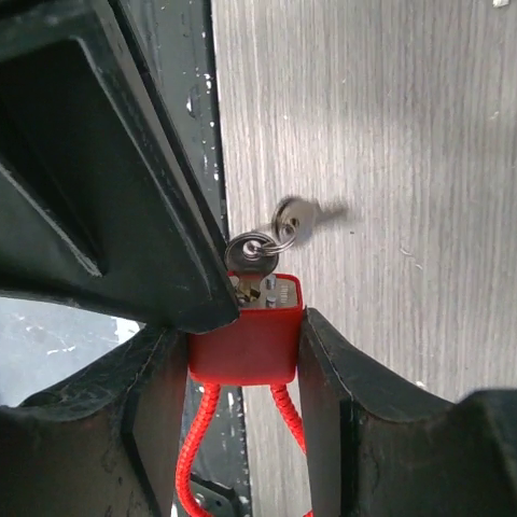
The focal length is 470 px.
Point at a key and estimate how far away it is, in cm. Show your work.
Location: (299, 215)
Opposite edges: (305, 242), (312, 201)
Apparent size = sqrt((312 - 305)^2 + (242 - 201)^2) = 42 px
Actual size: about 2.5 cm
Distance from the camera = focal length * actual size / apparent size = 470 * 2.5 / 42 = 28.0 cm
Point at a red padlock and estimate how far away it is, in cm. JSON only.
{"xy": [242, 354], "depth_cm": 13.4}
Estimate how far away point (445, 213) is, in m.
0.230
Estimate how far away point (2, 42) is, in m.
0.060
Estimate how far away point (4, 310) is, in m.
0.524
